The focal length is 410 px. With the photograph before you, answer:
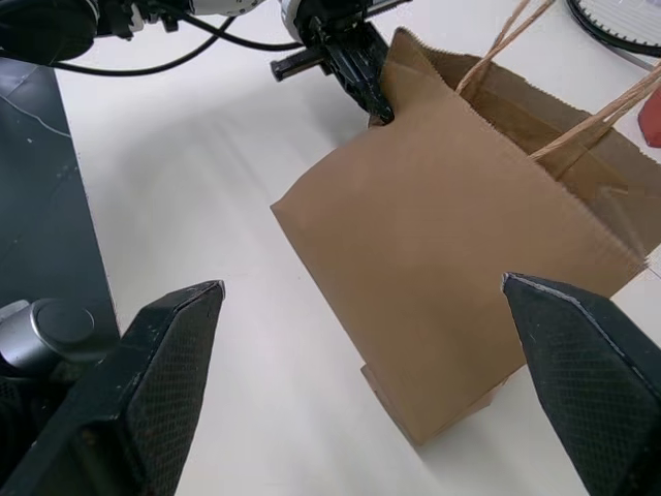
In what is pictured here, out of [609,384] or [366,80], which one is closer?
[609,384]

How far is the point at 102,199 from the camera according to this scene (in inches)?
13.79

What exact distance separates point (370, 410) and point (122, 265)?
218 millimetres

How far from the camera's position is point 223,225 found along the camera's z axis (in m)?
0.34

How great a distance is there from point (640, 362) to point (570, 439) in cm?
2.3

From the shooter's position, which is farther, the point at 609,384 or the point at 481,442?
the point at 481,442

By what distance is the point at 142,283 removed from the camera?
0.31 meters

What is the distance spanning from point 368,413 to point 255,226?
167 millimetres

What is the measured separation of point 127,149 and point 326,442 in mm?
310

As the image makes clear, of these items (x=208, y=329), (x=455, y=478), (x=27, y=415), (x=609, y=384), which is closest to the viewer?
(x=609, y=384)

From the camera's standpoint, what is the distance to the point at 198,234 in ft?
1.09

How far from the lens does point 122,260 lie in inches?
12.65

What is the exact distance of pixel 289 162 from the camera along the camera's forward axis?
1.214ft

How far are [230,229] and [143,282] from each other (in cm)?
7.8

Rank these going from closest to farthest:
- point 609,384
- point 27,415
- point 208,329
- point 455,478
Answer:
point 609,384, point 208,329, point 455,478, point 27,415

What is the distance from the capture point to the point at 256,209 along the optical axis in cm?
34.5

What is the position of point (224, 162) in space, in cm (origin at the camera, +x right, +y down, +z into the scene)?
(-9.2, -7.8, 37.1)

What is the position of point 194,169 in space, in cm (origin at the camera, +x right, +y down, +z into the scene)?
(-11.8, -7.1, 36.7)

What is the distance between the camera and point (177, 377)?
0.07 m

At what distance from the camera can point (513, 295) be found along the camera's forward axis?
99 millimetres

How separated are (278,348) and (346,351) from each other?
0.155ft

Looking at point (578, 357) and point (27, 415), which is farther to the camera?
point (27, 415)

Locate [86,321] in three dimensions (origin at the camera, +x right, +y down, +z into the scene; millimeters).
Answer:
(-254, 78, 428)
